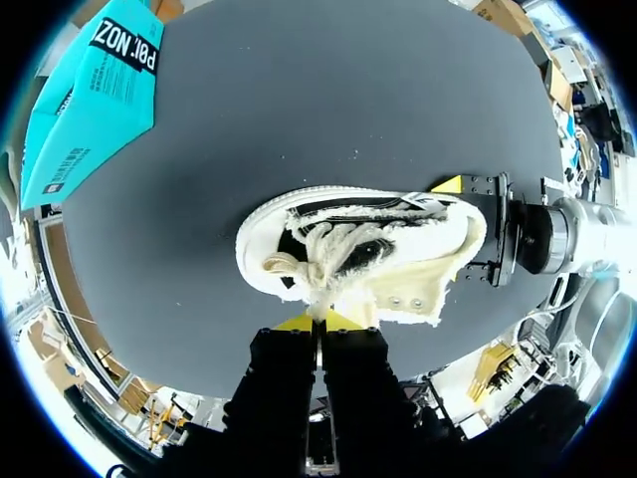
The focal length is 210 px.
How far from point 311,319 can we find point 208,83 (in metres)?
0.27

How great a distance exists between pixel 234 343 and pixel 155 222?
195mm

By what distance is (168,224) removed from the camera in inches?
8.26

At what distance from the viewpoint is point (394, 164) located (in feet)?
0.69

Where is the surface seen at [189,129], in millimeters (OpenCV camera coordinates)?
(-152, -120, 188)

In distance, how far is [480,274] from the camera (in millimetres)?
193

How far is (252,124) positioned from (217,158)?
52 mm

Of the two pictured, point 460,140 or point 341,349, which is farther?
point 460,140

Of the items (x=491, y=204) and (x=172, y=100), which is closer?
(x=172, y=100)

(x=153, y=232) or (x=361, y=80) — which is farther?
(x=153, y=232)

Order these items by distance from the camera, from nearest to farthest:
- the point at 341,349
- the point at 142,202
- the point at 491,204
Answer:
the point at 341,349 → the point at 142,202 → the point at 491,204

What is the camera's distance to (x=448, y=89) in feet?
0.62

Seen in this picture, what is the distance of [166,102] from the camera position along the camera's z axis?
6.89 inches

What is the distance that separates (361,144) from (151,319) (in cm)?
39.4

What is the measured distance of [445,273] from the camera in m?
0.18

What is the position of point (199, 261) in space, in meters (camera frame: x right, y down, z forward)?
(-0.145, 0.033, 0.222)

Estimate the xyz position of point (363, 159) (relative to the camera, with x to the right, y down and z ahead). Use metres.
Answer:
(0.045, -0.077, 0.207)

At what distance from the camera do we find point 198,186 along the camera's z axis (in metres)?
0.20

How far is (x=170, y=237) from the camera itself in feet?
0.70

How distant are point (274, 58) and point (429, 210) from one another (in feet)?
0.78

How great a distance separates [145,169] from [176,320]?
8.52 inches

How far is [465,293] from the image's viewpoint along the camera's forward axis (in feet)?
0.83

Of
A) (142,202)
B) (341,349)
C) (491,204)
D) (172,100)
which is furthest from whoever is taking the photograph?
(491,204)
